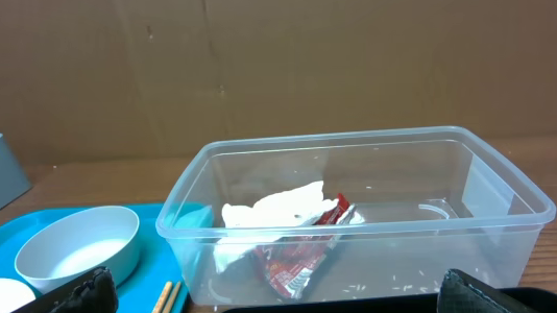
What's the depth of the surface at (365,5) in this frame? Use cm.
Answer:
51.9
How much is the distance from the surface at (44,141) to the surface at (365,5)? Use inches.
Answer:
26.0
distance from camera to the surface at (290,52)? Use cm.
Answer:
56.0
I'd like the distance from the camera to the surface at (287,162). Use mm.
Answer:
425
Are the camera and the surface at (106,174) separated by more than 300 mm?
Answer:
yep
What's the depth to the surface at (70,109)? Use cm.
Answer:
64.1
